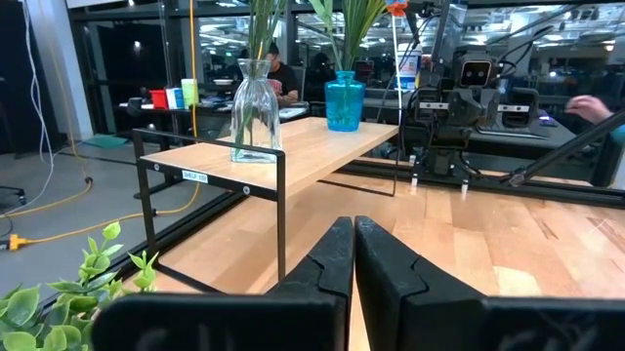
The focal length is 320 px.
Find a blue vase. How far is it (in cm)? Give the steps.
Pixel: (344, 100)
Opposite edges: (325, 101), (362, 101)
Apparent size = 362 - 325 = 37 px
Real size ≈ 6.3 cm
Depth = focal length * real size / apparent size = 320 * 6.3 / 37 = 54.5 cm
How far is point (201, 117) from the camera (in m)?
2.260
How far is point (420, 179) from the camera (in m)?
0.737
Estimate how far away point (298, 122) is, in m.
0.634
